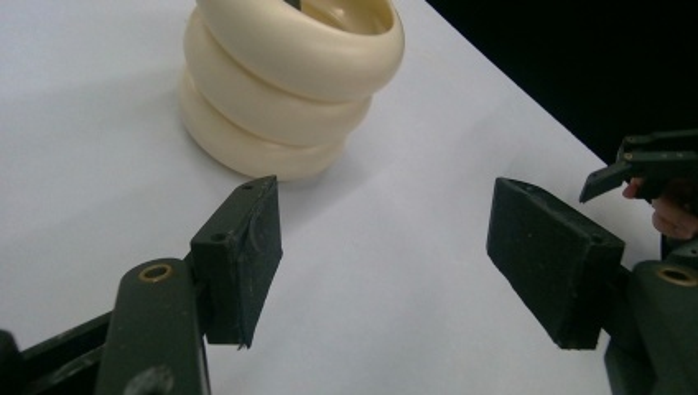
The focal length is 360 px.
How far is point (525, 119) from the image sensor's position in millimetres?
433

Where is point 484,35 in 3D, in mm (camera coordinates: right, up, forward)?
(416, 498, 1090)

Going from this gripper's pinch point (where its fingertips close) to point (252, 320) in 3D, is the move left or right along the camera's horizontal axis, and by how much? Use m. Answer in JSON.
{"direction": "left", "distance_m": 0.032}

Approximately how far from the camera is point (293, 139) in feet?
0.585

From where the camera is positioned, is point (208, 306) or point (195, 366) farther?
point (208, 306)

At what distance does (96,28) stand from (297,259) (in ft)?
0.619

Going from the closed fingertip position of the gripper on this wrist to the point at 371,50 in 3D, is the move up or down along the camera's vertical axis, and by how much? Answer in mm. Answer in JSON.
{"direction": "up", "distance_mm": 65}

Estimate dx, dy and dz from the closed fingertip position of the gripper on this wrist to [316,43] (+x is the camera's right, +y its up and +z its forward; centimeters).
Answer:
(-2.3, 6.3, 3.0)

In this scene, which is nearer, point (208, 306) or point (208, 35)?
point (208, 306)

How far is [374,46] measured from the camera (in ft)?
0.508

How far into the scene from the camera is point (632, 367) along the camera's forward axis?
6.3cm

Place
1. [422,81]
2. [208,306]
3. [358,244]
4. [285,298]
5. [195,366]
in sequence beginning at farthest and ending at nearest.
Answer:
[422,81] → [358,244] → [285,298] → [208,306] → [195,366]

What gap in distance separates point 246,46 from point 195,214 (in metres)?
0.087

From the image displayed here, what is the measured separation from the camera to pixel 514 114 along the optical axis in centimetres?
42.5

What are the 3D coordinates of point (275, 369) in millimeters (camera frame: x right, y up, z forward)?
(-33, -77, 159)

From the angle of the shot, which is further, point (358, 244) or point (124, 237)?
point (358, 244)

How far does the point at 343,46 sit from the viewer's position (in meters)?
0.146

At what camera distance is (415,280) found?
0.731 feet

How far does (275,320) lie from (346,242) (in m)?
0.064

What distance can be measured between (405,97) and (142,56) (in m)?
0.217

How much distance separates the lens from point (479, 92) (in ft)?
1.372

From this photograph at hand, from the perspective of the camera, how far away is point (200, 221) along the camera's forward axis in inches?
7.10

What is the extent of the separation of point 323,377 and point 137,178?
133 millimetres

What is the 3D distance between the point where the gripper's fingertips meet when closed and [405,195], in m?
0.155

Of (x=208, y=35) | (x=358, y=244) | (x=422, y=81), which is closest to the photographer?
(x=208, y=35)

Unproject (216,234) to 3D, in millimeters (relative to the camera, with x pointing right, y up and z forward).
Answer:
(-27, -7, 73)

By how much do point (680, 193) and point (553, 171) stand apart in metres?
0.112
